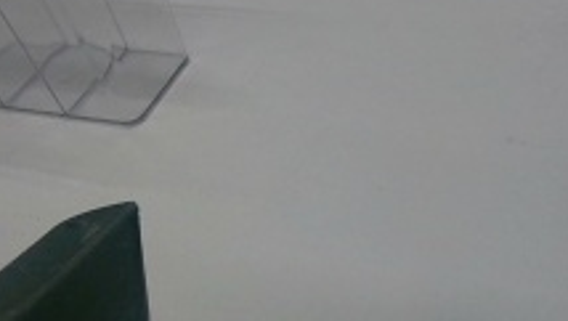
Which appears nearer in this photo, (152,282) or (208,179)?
(152,282)

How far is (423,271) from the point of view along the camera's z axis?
0.657 feet

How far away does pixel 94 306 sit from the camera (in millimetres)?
77

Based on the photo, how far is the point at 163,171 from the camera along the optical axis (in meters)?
0.263

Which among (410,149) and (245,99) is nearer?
(410,149)

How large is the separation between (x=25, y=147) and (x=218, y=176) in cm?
10.6

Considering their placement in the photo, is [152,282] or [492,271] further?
[152,282]

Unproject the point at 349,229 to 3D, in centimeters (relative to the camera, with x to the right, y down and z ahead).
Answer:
(2.5, 2.7, 22.0)

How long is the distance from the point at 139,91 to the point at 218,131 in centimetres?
5.9

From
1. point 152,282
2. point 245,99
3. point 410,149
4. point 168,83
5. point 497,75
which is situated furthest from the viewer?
point 168,83

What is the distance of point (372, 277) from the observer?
203 mm

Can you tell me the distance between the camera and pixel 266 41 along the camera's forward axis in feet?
1.058

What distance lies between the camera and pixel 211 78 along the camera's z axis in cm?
30.6

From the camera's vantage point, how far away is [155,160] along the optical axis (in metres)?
0.270

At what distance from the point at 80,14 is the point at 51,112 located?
0.192 feet

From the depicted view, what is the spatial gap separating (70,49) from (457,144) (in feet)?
0.604

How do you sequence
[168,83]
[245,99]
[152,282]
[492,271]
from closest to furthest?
[492,271] < [152,282] < [245,99] < [168,83]

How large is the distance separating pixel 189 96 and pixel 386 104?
10.0 cm

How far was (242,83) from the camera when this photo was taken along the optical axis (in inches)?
11.77

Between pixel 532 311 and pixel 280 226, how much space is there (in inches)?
3.87

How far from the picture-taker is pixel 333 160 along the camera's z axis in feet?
0.814

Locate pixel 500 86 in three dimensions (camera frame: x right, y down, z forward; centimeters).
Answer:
(10.0, -3.4, 26.1)

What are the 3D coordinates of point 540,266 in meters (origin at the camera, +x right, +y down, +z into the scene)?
(0.089, 0.037, 0.192)
